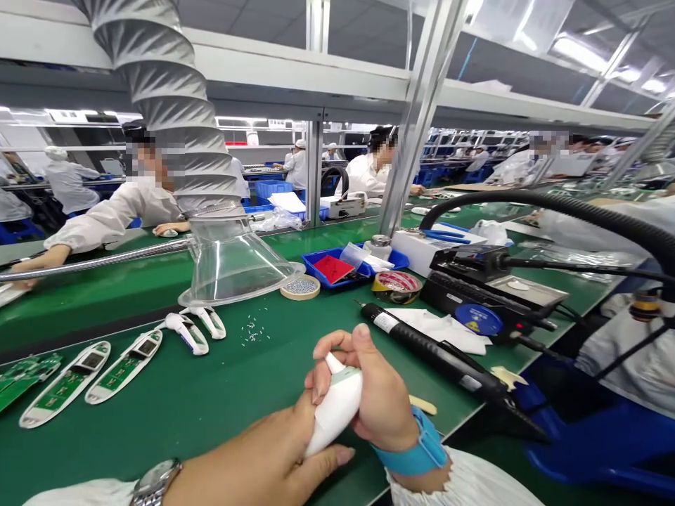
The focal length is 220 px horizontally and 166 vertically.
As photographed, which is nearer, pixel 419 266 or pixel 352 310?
pixel 352 310

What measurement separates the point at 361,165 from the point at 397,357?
53.44 inches

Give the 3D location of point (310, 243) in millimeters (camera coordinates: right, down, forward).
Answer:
(-117, -55, 939)

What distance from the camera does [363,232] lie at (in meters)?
1.24

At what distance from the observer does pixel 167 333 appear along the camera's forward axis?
0.31m

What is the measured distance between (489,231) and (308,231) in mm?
560

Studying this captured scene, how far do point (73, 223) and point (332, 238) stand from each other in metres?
0.93

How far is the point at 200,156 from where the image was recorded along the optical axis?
21.2 centimetres

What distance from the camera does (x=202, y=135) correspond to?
0.20m

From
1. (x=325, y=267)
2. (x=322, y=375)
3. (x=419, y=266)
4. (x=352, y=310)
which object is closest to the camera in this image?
(x=322, y=375)

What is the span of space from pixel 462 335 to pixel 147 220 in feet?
3.61

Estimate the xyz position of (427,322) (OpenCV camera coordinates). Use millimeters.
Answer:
(148, 157, 415)

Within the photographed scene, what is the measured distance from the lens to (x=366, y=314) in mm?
400

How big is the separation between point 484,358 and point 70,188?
379.2 cm

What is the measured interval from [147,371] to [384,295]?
41.5cm

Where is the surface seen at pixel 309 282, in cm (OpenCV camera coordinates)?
(-6.1, 8.6, 47.7)

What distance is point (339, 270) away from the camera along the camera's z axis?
0.48m

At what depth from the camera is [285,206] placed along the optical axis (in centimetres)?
100.7

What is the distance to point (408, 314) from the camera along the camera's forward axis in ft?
1.42

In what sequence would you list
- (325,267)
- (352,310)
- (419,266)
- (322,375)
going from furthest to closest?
1. (419,266)
2. (325,267)
3. (352,310)
4. (322,375)

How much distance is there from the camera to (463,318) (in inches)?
16.24
